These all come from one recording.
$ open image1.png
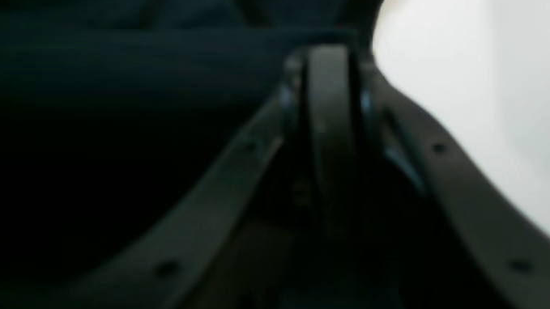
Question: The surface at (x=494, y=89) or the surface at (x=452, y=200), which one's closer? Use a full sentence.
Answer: Comparing how far the surface at (x=452, y=200) and the surface at (x=494, y=89) are from the camera, the nearer is the surface at (x=452, y=200).

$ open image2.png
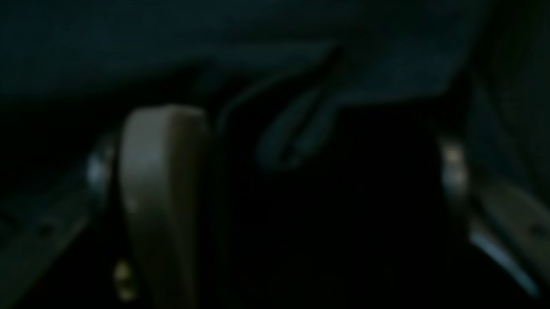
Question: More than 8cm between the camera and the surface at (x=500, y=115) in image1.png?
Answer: yes

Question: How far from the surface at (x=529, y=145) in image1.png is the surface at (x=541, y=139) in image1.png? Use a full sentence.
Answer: Measured point to point, the surface at (x=541, y=139) in image1.png and the surface at (x=529, y=145) in image1.png are 0.7cm apart.

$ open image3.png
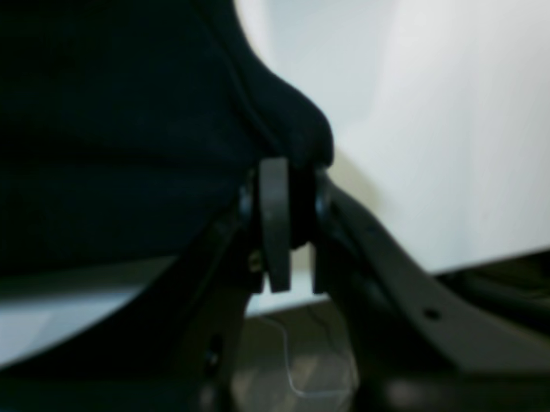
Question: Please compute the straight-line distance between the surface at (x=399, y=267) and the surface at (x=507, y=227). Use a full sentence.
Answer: Taking depth into account, the surface at (x=399, y=267) and the surface at (x=507, y=227) are 19.9cm apart.

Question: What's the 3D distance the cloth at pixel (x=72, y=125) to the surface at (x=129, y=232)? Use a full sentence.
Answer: Between the cloth at pixel (x=72, y=125) and the surface at (x=129, y=232), the distance is 5.1cm.

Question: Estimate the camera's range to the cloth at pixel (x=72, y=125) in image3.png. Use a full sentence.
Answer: Relative to the camera, the cloth at pixel (x=72, y=125) in image3.png sits at a depth of 14.1cm.

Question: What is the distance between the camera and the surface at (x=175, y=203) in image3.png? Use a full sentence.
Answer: Seen from the camera, the surface at (x=175, y=203) in image3.png lies at a depth of 14.9cm.

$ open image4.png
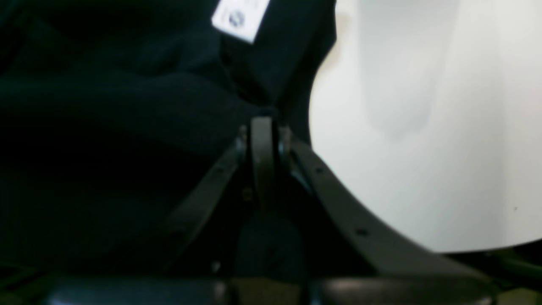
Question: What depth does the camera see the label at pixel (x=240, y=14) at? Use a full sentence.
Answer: The camera sees the label at pixel (x=240, y=14) at a depth of 16.5cm.

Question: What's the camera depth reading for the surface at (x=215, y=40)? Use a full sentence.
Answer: The surface at (x=215, y=40) appears at a camera distance of 16.0cm.

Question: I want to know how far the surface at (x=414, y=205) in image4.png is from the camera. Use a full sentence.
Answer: From where the picture was taken, the surface at (x=414, y=205) in image4.png is about 18.6cm away.

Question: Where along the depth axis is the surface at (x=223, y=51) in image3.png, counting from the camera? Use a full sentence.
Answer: The distance from the camera to the surface at (x=223, y=51) in image3.png is 14.5cm.

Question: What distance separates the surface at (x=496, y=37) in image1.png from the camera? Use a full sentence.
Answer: The surface at (x=496, y=37) in image1.png has a depth from the camera of 20.2cm.

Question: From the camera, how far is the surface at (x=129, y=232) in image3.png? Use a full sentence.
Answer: The depth at the surface at (x=129, y=232) in image3.png is 14.9cm.

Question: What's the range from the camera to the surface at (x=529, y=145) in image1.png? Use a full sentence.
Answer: Along the camera's viewing axis, the surface at (x=529, y=145) in image1.png is 19.8cm out.

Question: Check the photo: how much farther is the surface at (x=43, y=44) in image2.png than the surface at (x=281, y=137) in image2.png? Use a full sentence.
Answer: Taking the surface at (x=281, y=137) in image2.png as the reference, the surface at (x=43, y=44) in image2.png is farther away by 2.1cm.

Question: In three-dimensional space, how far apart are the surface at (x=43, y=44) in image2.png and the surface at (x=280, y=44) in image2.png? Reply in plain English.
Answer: Straight-line distance, the surface at (x=43, y=44) in image2.png to the surface at (x=280, y=44) in image2.png: 5.5cm.

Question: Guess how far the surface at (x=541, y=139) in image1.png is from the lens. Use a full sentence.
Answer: The depth at the surface at (x=541, y=139) in image1.png is 19.8cm.

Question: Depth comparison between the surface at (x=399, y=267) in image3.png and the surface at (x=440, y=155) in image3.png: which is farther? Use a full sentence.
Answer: Of the surface at (x=399, y=267) in image3.png and the surface at (x=440, y=155) in image3.png, the more distant from the viewpoint is the surface at (x=440, y=155) in image3.png.

